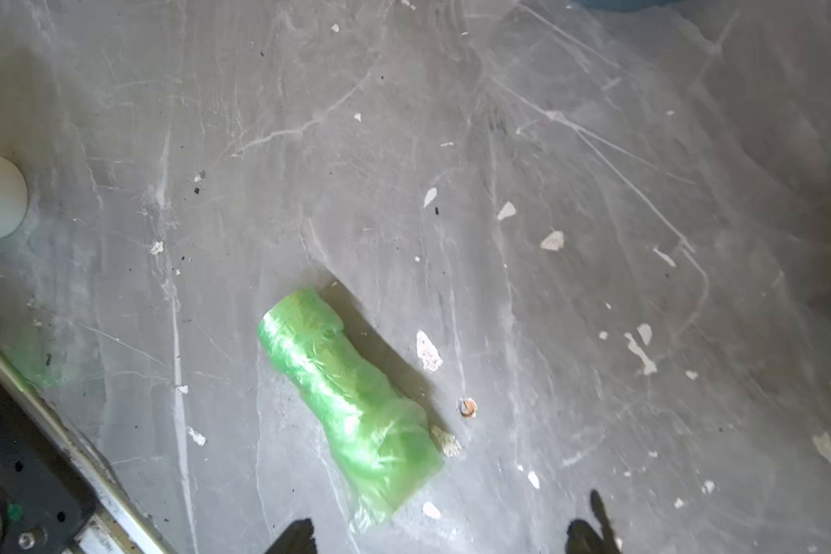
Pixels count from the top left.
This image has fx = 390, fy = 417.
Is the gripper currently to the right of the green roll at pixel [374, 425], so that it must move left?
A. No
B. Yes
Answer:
B. Yes
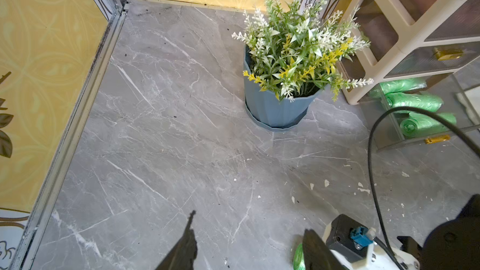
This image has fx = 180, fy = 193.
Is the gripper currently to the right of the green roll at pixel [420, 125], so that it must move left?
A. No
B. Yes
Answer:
A. No
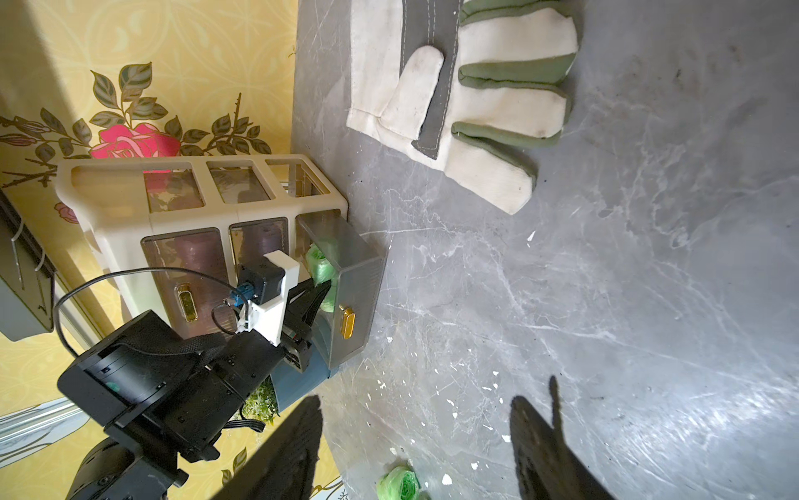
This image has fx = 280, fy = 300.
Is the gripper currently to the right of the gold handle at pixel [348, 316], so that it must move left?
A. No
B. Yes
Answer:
B. Yes
